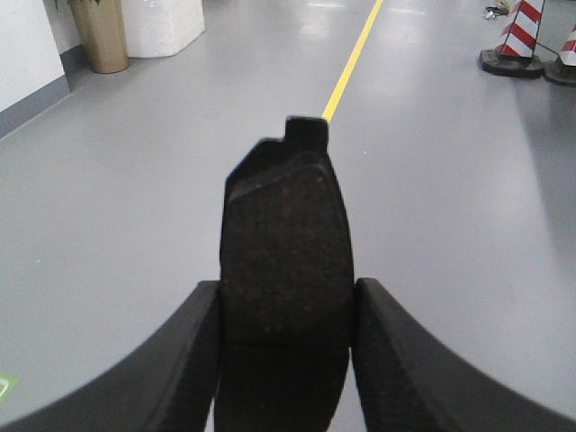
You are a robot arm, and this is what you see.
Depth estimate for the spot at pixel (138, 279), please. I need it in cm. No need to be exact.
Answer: The depth is 147 cm.
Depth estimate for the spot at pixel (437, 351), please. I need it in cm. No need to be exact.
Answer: The depth is 8 cm.
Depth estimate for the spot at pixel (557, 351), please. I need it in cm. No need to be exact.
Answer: The depth is 129 cm.
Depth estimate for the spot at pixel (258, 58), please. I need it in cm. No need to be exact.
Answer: The depth is 303 cm.
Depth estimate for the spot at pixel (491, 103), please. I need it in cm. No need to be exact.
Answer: The depth is 256 cm.
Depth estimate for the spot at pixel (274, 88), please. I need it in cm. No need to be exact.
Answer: The depth is 266 cm.
